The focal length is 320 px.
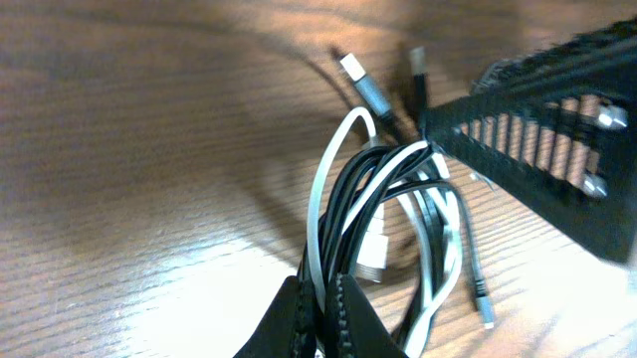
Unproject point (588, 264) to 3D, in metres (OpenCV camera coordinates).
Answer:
(0.210, 0.066, 0.251)

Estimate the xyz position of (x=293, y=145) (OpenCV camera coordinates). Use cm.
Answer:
(-1.3, -1.6, 15.5)

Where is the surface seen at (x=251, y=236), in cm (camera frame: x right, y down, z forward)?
(-3.2, 2.6, 14.9)

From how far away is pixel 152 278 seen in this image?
0.134 metres

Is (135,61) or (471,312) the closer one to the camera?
(135,61)

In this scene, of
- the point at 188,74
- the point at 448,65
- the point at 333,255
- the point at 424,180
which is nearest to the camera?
the point at 333,255

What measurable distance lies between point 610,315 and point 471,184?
19.4cm

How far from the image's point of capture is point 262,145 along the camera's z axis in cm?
14.9

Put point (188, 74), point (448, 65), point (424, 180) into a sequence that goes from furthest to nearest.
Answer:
point (448, 65)
point (424, 180)
point (188, 74)

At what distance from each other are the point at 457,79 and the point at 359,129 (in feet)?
0.245

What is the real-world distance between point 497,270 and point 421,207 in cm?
8.6

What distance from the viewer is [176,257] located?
0.450 ft

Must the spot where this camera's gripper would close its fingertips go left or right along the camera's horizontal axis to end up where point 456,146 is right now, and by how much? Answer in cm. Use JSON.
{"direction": "right", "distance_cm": 5.7}

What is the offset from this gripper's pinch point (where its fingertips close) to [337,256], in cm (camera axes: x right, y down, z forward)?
(0.7, -0.6, 2.1)

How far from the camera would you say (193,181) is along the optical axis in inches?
5.46

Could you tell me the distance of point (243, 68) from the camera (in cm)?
14.5

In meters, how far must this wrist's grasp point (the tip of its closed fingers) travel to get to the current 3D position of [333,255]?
0.020

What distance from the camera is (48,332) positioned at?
121 millimetres

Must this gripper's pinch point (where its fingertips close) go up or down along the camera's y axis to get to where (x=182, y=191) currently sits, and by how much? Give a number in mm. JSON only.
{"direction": "up", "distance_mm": 29}

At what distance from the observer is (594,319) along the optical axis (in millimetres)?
257

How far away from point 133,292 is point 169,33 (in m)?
0.108

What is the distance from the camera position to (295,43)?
15.4 cm

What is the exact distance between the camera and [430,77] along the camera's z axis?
185mm

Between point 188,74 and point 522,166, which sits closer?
point 522,166

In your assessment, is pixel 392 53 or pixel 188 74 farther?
pixel 392 53

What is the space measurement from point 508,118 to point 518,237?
139mm

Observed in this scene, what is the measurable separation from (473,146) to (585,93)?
4.1 centimetres
